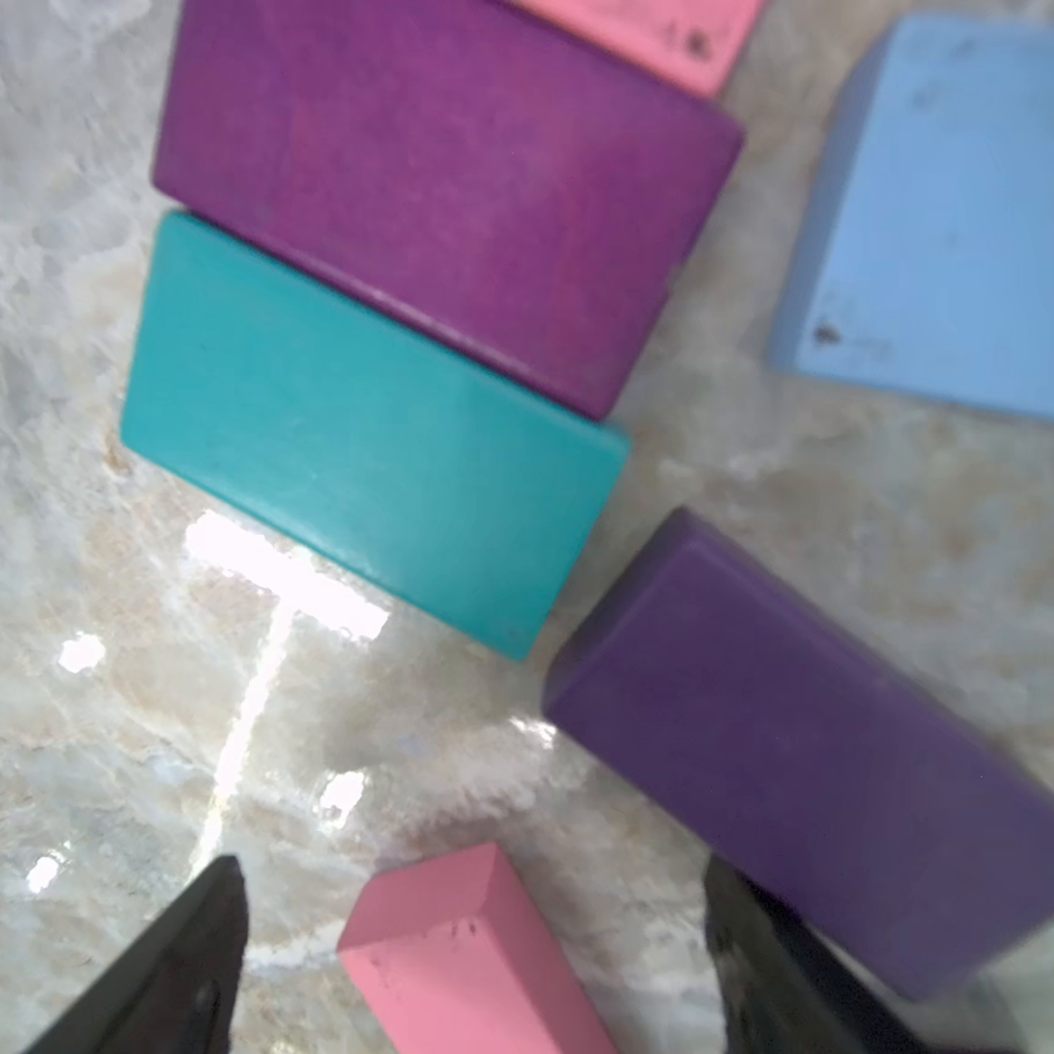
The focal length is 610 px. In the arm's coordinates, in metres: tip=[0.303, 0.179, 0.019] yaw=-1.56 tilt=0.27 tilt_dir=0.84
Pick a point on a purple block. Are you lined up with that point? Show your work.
Purple block: pixel (819, 796)
Where the gripper would land: (489, 887)
Gap right in the picture ~ 0.041 m
Gap up in the picture ~ 0.027 m
Picture right, in the arm's axes = (cos(yaw), sin(yaw)) = (cos(-1.56), sin(-1.56)) = (0.011, -1.000)
Picture up, in the arm's axes = (-sin(yaw), cos(yaw)) = (1.000, 0.011)
Move = gap right * picture right + gap up * picture up = 0.041 * (0.011, -1.000) + 0.027 * (1.000, 0.011) = (0.027, -0.041) m
Goal = tip + move = (0.303, 0.179) + (0.027, -0.041) = (0.330, 0.138) m
Length of the move = sqrt(0.027**2 + (-0.041)**2) = 0.049 m
Lined up (within 0.02 m)? 0.049 >= 0.02, so no
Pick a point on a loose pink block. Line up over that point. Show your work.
Loose pink block: pixel (464, 975)
Where the gripper would land: (489, 887)
Gap right in the picture ~ -0.003 m
Gap up in the picture ~ -0.013 m
Picture right, in the arm's axes = (cos(yaw), sin(yaw)) = (cos(-1.56), sin(-1.56)) = (0.011, -1.000)
Picture up, in the arm's axes = (-sin(yaw), cos(yaw)) = (1.000, 0.011)
Move = gap right * picture right + gap up * picture up = -0.003 * (0.011, -1.000) + (-0.013) * (1.000, 0.011) = (-0.013, 0.003) m
Goal = tip + move = (0.303, 0.179) + (-0.013, 0.003) = (0.290, 0.182) m
Length of the move = sqrt((-0.013)**2 + 0.003**2) = 0.013 m
Already lined up (within 0.02 m)? 0.013 < 0.02, so yes
